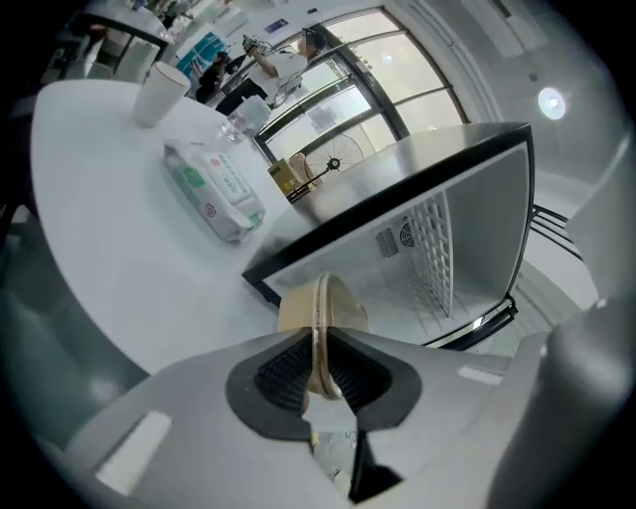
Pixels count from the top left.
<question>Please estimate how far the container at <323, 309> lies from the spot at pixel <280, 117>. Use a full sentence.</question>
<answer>Taking depth into account, the container at <323, 309> and the spot at pixel <280, 117> are 139.2 inches apart.</answer>
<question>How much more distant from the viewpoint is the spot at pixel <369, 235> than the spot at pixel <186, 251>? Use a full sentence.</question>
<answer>The camera's distance to the spot at pixel <369, 235> is greater than its distance to the spot at pixel <186, 251> by 8.8 inches.</answer>
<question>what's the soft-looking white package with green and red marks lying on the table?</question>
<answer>it looks like a pack of wipes.</answer>
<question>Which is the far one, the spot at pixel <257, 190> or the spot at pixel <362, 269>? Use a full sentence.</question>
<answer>Measured from the camera, the farther of the spot at pixel <257, 190> and the spot at pixel <362, 269> is the spot at pixel <362, 269>.</answer>
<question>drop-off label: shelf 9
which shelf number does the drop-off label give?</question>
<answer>shelf 9</answer>
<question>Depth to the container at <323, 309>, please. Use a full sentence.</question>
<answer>Looking through the camera, the container at <323, 309> is about 4.4 inches away.</answer>
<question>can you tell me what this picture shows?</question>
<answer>a fisheye view of a gripper at a tan container, in front of an open microwave-like box on a white table, with a paper cup, a white package and people near big windows behind.</answer>
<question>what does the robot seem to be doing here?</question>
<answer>moving a tan container with its gripper</answer>
